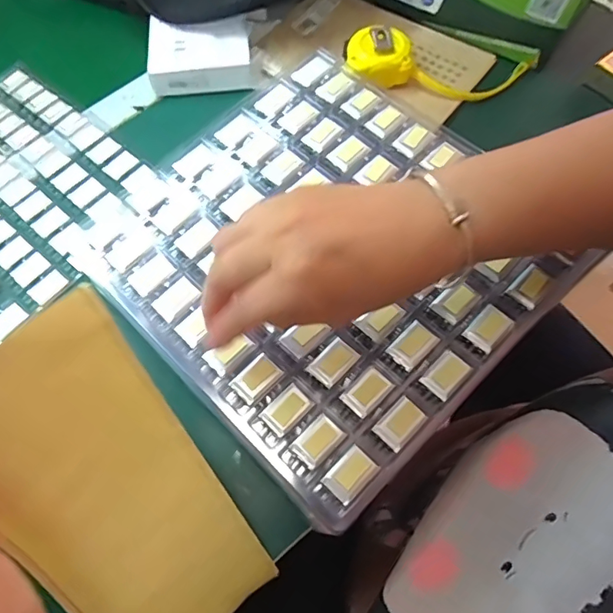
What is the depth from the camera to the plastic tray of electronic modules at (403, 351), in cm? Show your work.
Edges: (451, 131), (196, 396)
True size parallel to the image plane ≈ 25.7 cm
Size in pixels = sqrt((451 - 196)^2 + (396 - 131)^2) = 368 px
Focal length ≈ 480 px
Distance = focal length * true size / size in pixels = 480 * 25.7 / 368 = 33.5 cm
